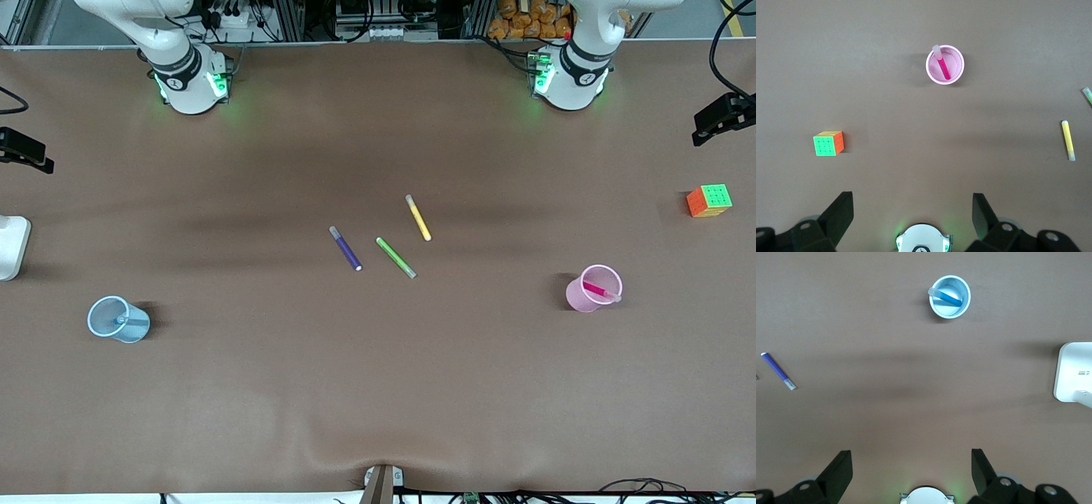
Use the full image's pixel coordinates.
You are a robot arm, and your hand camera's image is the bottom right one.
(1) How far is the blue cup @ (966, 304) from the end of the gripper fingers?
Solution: The blue cup @ (966, 304) is 0.374 m away.
